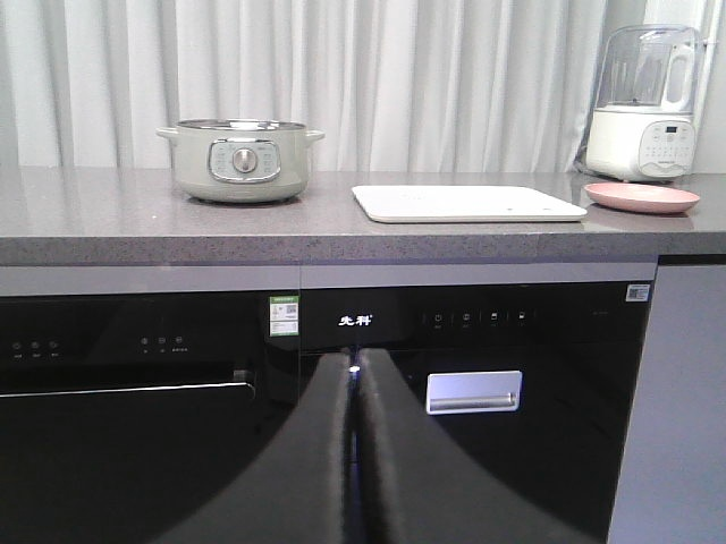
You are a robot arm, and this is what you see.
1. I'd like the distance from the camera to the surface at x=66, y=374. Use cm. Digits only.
83.1
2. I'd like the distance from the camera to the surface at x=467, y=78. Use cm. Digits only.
142.3
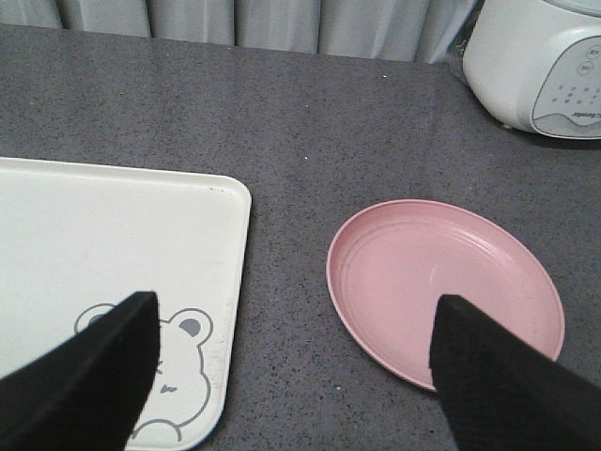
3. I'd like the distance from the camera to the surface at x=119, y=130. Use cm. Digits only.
54.6
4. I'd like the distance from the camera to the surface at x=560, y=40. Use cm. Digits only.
50.5
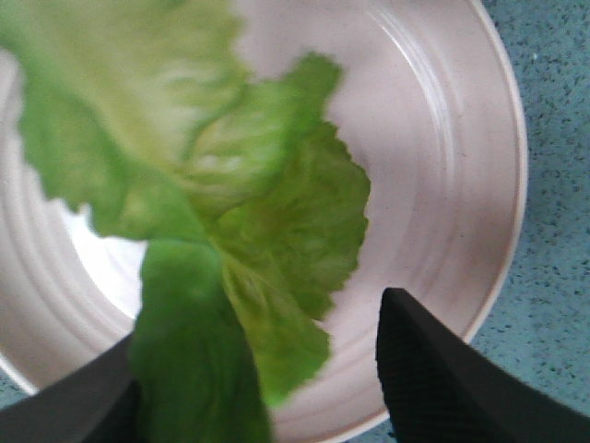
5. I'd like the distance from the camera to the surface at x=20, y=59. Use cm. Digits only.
11.0
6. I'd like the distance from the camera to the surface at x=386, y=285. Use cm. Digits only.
18.0
